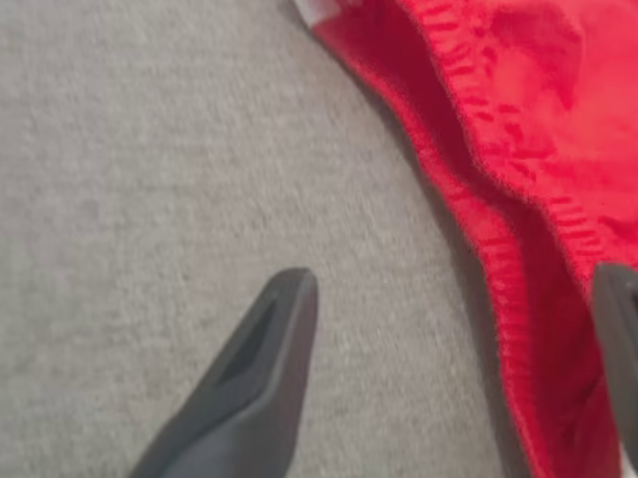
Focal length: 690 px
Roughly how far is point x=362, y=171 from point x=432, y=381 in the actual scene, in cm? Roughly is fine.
approx. 6 centimeters
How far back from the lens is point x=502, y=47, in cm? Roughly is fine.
approx. 21 centimeters
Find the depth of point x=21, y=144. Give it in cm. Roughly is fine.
approx. 17 centimeters
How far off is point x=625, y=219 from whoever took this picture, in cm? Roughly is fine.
approx. 17 centimeters
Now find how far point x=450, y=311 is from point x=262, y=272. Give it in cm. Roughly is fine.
approx. 5 centimeters
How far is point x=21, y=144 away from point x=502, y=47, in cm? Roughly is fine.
approx. 13 centimeters
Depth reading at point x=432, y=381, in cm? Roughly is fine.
approx. 17 centimeters
